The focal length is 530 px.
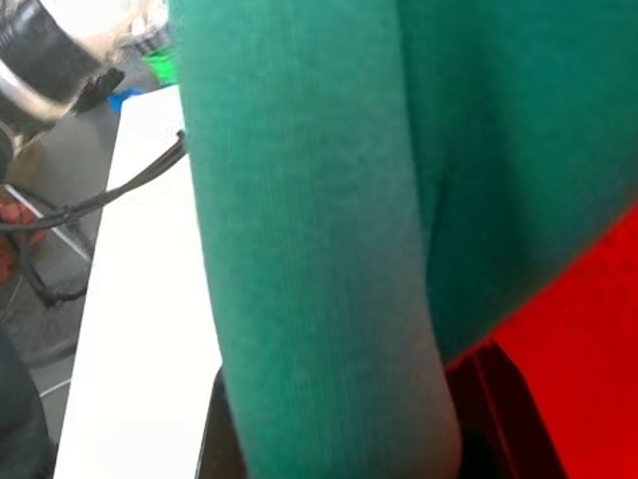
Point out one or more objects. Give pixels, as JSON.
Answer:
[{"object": "teal strap", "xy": [314, 309]}]

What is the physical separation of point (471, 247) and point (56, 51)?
271 mm

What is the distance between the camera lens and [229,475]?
0.06 m

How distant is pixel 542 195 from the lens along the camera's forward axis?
0.06 m

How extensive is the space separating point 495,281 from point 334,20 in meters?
0.04

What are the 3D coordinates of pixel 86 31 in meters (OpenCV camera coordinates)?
(-0.118, -0.106, 0.262)

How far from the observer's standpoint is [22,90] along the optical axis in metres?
0.27

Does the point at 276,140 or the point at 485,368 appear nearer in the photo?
the point at 276,140

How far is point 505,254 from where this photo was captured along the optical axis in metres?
0.06

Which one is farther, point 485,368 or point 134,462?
point 134,462

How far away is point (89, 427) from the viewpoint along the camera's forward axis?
1.069ft

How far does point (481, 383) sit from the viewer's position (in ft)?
0.22

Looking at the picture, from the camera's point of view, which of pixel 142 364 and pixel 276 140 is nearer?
pixel 276 140

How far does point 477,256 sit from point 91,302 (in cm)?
39.2

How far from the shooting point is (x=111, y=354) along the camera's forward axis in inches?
14.29

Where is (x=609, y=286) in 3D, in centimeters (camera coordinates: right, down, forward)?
(5.6, 0.9, 10.2)

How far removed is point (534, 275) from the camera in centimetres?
6.7
